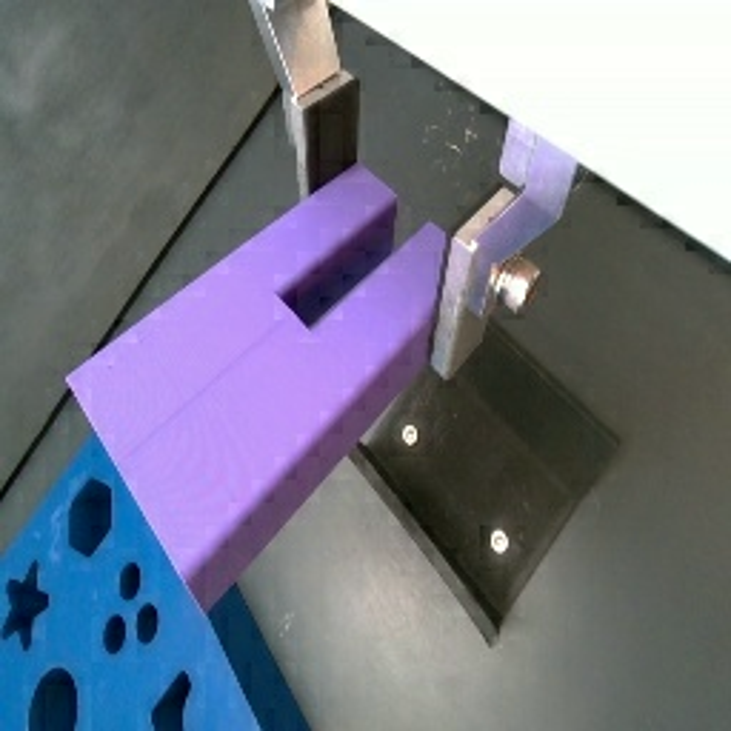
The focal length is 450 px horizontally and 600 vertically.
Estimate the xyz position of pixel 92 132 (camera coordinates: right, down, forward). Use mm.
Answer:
(-230, -154, 386)

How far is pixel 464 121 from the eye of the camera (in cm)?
36.1

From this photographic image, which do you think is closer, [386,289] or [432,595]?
[386,289]

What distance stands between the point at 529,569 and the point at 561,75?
24.8 centimetres

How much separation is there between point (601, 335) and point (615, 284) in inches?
1.15

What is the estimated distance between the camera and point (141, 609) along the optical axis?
0.972 ft

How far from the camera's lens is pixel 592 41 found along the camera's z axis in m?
0.060

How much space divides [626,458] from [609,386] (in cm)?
3.5

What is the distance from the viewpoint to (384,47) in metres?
0.405

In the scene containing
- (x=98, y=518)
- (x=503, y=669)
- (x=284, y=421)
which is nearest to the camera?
(x=284, y=421)

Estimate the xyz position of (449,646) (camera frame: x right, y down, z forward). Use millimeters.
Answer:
(58, 131, 278)

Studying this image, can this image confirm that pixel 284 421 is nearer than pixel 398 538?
Yes

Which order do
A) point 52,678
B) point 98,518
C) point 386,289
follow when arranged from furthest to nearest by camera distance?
1. point 98,518
2. point 52,678
3. point 386,289

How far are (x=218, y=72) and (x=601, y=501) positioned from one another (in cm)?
40.4

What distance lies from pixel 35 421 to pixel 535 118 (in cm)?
48.5

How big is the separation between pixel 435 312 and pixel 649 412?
212mm

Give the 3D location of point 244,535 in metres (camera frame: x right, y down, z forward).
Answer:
(-0.026, 0.029, 0.103)

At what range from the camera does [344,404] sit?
11.9 centimetres

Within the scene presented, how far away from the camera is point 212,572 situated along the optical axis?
100mm

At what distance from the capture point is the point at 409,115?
1.243 feet

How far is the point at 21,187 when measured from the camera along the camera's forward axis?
378 millimetres

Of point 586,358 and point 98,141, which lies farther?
point 98,141

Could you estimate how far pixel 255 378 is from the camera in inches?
4.63
